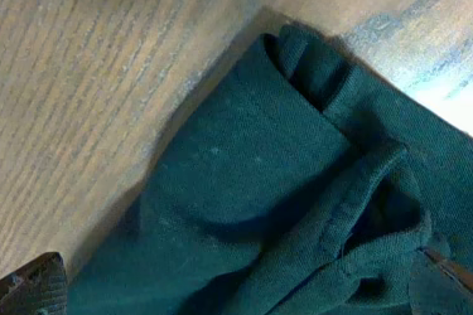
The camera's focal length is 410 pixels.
Q: Is the fabric near (315, 178) positioned less than 3.8 cm from the arm's fingertips? Reply YES or NO.
A: NO
